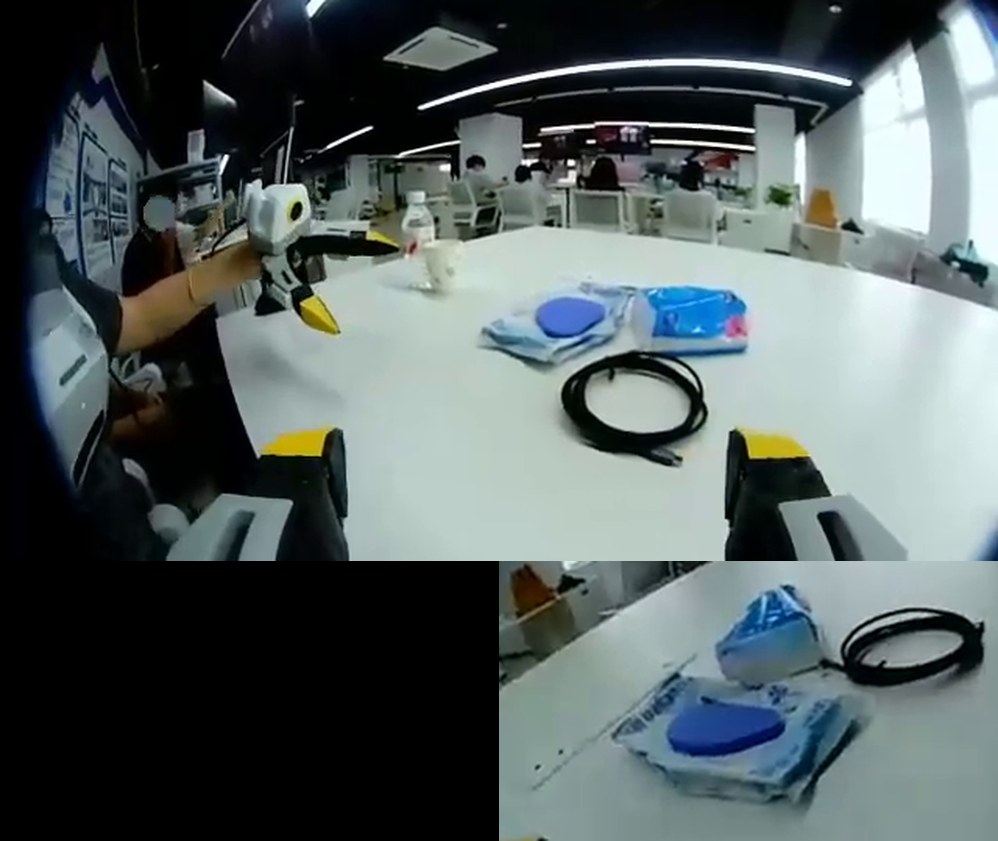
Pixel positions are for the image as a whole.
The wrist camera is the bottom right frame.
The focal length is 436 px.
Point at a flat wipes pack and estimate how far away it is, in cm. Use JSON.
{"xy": [739, 733], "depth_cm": 32.4}
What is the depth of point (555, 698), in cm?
61.5
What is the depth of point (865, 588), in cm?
61.8
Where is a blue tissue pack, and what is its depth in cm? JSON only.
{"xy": [770, 633], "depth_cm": 42.6}
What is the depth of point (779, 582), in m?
0.828
